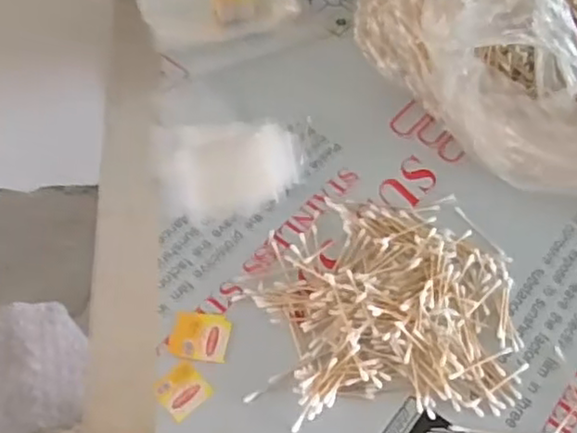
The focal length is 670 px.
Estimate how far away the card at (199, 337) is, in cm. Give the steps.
Opposite edges: (167, 338), (229, 338)
True span ~ 5.7 cm
Apparent span = 229 - 167 = 62 px
Depth = focal length * true span / apparent span = 670 * 5.7 / 62 = 61.6 cm
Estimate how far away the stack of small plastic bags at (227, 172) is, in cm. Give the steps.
Opposite edges: (155, 171), (302, 162)
True span ~ 15.6 cm
Apparent span = sqrt((302 - 155)**2 + (171 - 162)**2) = 147 px
Depth = focal length * true span / apparent span = 670 * 15.6 / 147 = 71.1 cm
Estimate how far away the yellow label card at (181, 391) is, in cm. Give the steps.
Opposite edges: (163, 407), (200, 374)
True span ~ 4.4 cm
Apparent span = sqrt((200 - 163)**2 + (407 - 374)**2) = 50 px
Depth = focal length * true span / apparent span = 670 * 4.4 / 50 = 59.0 cm
